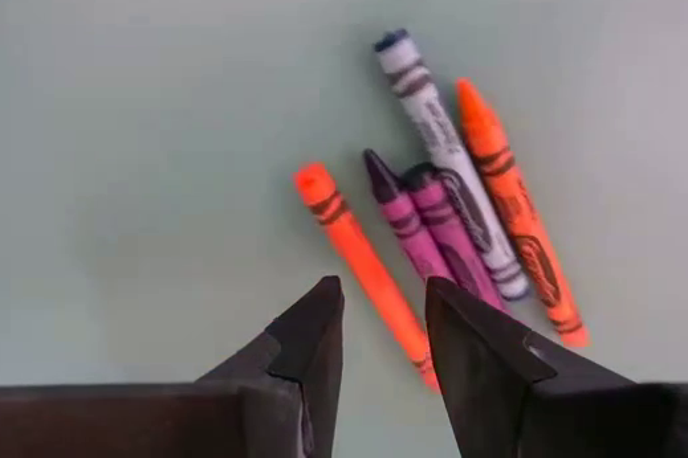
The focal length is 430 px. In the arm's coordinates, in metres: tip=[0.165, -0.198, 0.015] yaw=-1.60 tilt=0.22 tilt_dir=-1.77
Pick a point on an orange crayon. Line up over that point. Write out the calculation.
Orange crayon: pixel (489, 148)
Spot straight below the gripper: (381, 293)
Error right in the picture: about 0.025 m
Error up in the picture: about 0.037 m
Picture right, in the arm's axes = (cos(yaw), sin(yaw)) = (cos(-1.60), sin(-1.60)) = (-0.029, -1.000)
Picture up, in the arm's axes = (-sin(yaw), cos(yaw)) = (1.000, -0.029)
Move = error right * picture right + error up * picture up = 0.025 * (-0.029, -1.000) + 0.037 * (1.000, -0.029) = (0.036, -0.026) m
Target = tip + move = (0.165, -0.198) + (0.036, -0.026) = (0.201, -0.224) m
Length of the move = sqrt(0.036^2 + (-0.026)^2) = 0.044 m
Lined up before moving (within 0.02 m)? 0.044 >= 0.02, so no
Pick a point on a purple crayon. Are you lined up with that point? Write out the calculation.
Purple crayon: pixel (427, 191)
Spot straight below the gripper: (381, 293)
Error right in the picture: about 0.010 m
Error up in the picture: about 0.027 m
Picture right, in the arm's axes = (cos(yaw), sin(yaw)) = (cos(-1.60), sin(-1.60)) = (-0.029, -1.000)
Picture up, in the arm's axes = (-sin(yaw), cos(yaw)) = (1.000, -0.029)
Move = error right * picture right + error up * picture up = 0.010 * (-0.029, -1.000) + 0.027 * (1.000, -0.029) = (0.027, -0.011) m
Target = tip + move = (0.165, -0.198) + (0.027, -0.011) = (0.192, -0.209) m
Length of the move = sqrt(0.027^2 + (-0.011)^2) = 0.029 m
Lined up (within 0.02 m)? 0.029 >= 0.02, so no
